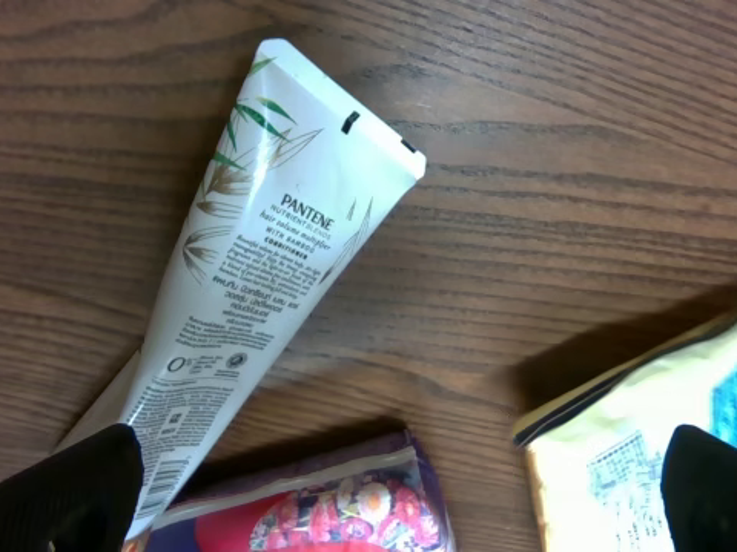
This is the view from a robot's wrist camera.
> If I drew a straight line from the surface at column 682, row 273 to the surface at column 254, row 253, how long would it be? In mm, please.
~190 millimetres
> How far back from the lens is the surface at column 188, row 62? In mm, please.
~181 millimetres
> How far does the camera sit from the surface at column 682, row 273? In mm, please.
~220 millimetres
